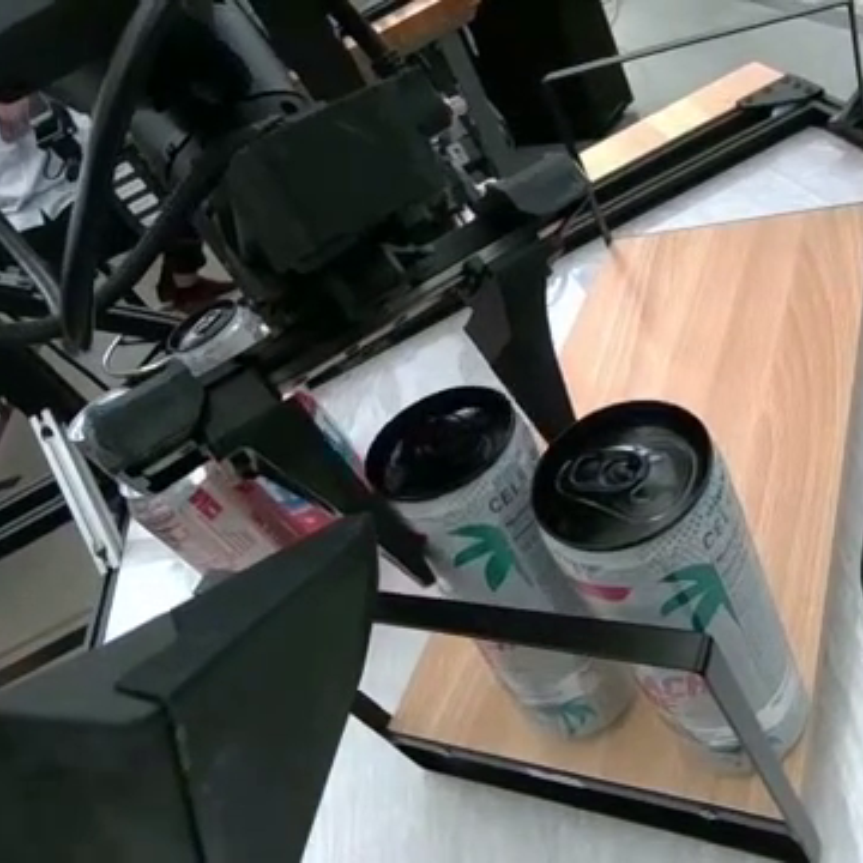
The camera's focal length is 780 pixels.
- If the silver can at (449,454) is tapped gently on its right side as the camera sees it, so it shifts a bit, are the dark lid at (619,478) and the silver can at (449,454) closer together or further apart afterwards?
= further apart
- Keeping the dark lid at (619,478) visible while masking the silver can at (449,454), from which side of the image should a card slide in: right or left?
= left
